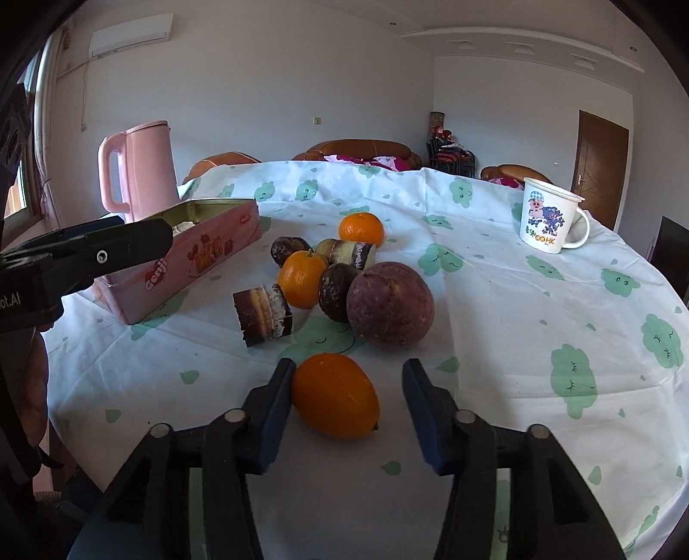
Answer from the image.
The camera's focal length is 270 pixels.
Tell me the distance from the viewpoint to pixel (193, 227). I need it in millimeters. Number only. 211
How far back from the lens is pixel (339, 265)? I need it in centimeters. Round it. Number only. 17
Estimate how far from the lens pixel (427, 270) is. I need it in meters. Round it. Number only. 0.23
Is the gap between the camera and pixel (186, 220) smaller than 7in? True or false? False
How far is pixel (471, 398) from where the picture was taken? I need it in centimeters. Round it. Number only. 12
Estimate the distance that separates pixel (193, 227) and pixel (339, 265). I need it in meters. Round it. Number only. 0.15
